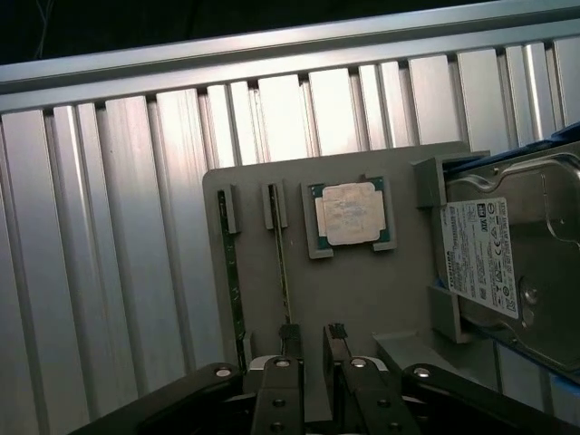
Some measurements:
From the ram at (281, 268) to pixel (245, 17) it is 105 cm.
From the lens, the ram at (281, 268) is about 26 cm away.
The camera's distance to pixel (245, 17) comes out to 107 cm.
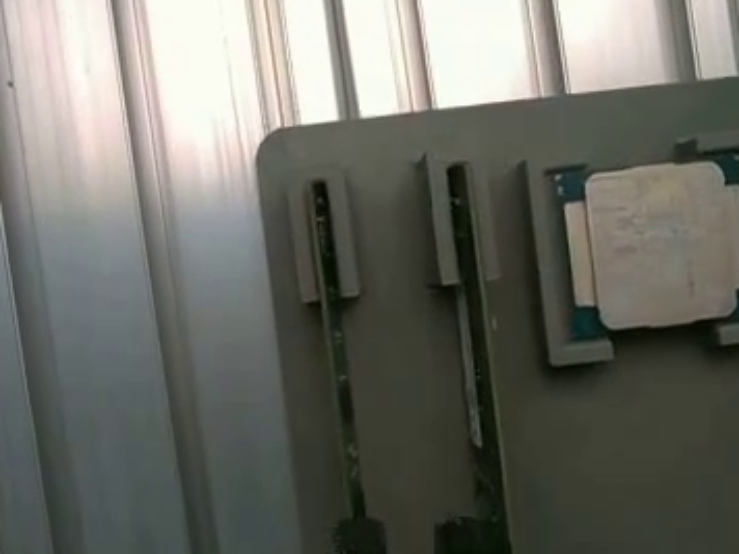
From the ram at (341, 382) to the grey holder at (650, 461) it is 9 cm.
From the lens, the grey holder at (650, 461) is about 23 cm away.
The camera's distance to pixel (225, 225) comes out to 24 cm.
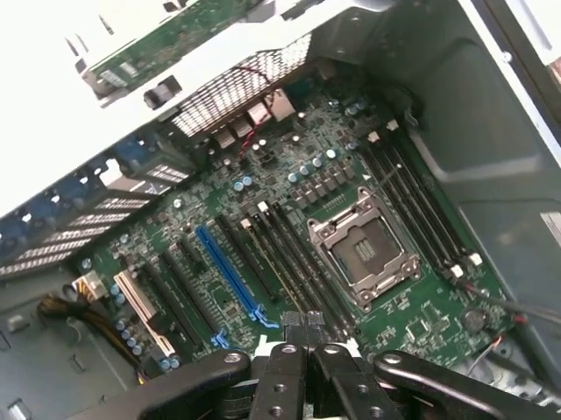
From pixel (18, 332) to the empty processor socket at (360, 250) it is 27 cm.
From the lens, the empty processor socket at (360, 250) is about 32 cm away.
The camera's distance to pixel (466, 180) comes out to 28 cm.
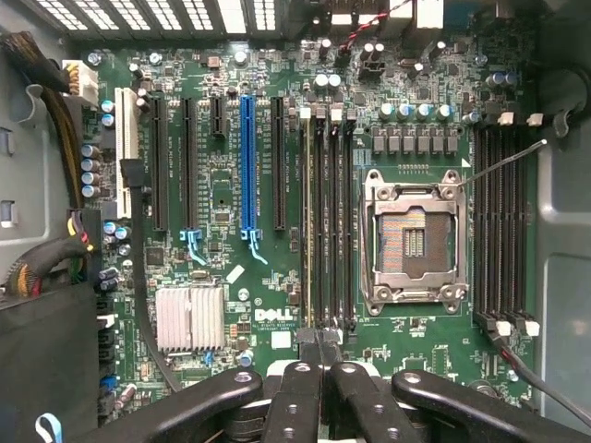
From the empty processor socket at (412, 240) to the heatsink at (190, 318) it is 16 cm.
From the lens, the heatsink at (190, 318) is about 25 cm away.
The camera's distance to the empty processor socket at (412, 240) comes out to 26 cm.
